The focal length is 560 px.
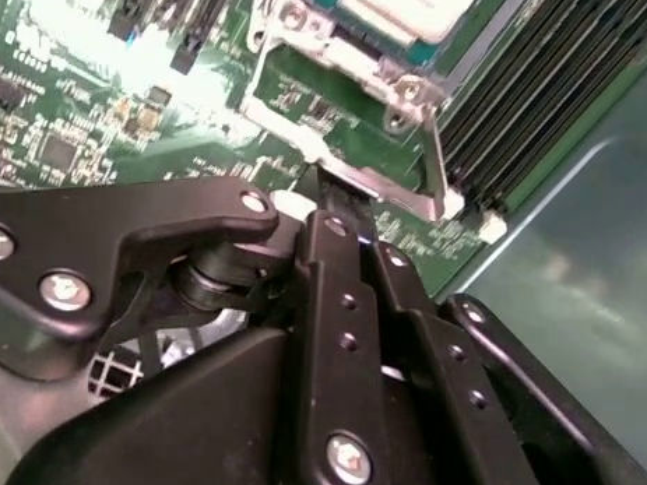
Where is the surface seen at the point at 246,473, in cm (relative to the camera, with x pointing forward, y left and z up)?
(6.4, 0.9, -2.6)

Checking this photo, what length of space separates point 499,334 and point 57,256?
8.7 cm

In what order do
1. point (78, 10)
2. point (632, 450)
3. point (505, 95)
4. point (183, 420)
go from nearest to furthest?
point (183, 420) < point (632, 450) < point (78, 10) < point (505, 95)

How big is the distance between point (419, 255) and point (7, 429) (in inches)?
7.44

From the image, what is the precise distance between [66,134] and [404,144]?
0.124 metres

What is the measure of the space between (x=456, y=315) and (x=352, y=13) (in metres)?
0.104

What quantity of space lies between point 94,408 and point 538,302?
6.58 inches

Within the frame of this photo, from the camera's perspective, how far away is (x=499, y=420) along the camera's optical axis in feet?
0.276

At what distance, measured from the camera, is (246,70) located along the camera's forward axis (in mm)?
187

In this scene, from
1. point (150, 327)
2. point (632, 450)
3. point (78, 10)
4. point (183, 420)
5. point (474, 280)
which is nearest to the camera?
point (183, 420)

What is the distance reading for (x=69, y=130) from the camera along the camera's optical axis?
19.4cm

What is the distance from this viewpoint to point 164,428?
0.063 m

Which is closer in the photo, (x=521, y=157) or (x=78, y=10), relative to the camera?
(x=78, y=10)

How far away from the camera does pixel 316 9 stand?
0.564ft

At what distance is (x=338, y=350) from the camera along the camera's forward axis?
0.081 m

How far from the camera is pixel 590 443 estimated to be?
0.314 feet

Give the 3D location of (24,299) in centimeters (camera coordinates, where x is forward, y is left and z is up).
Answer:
(6.3, 3.5, -0.7)

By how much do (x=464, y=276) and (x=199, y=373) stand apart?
0.180 metres

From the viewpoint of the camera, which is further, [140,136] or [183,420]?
[140,136]

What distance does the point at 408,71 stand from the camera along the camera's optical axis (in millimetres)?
186

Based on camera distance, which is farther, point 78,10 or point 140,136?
point 140,136

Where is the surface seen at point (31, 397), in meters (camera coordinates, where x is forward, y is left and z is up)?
(0.065, 0.035, -0.019)

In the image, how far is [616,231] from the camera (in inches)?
7.13
